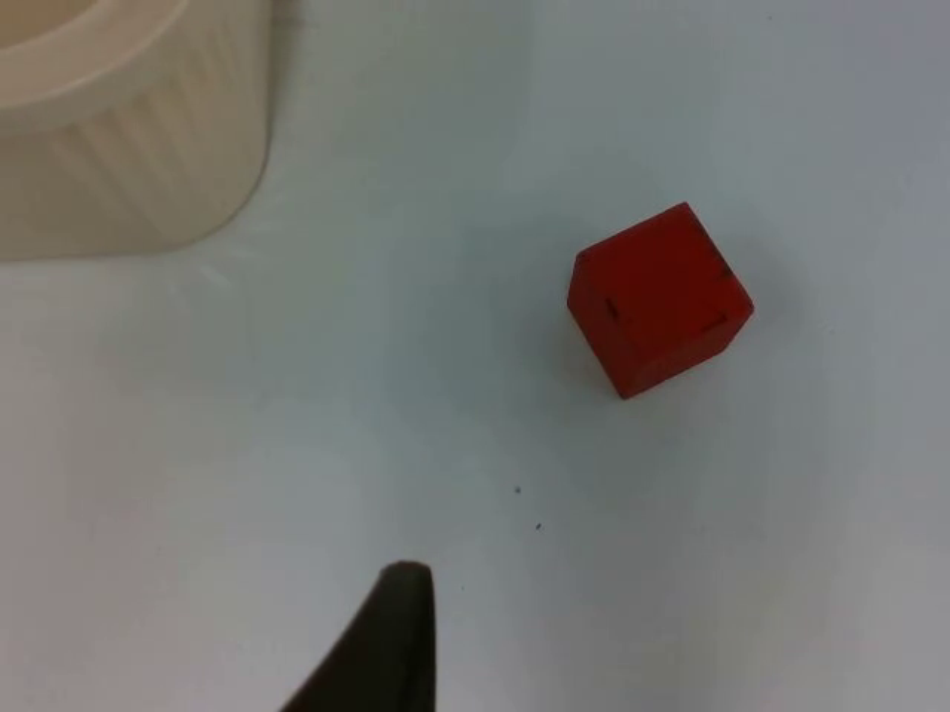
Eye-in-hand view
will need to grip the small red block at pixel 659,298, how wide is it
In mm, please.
Something like 67 mm.
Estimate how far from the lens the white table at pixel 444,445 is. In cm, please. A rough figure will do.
About 37 cm.
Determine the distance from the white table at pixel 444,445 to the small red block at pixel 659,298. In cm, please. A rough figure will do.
That's roughly 11 cm.
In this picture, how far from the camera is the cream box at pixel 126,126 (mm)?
The depth is 299 mm.
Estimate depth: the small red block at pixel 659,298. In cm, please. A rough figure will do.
Estimated at 34 cm.
